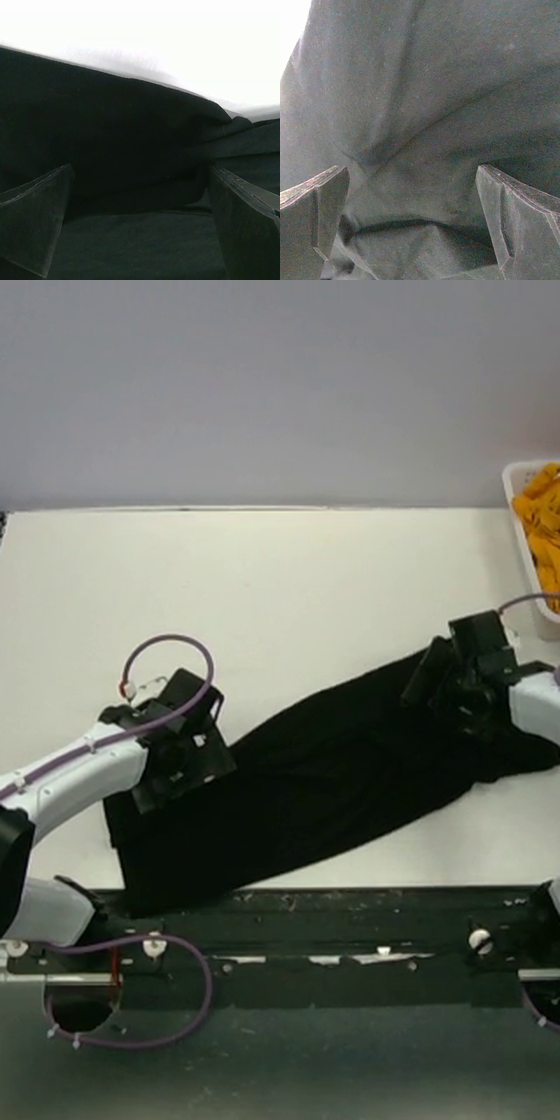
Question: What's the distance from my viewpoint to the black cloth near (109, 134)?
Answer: 0.14m.

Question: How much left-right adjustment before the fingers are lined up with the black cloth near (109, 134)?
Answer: Left 0.02m.

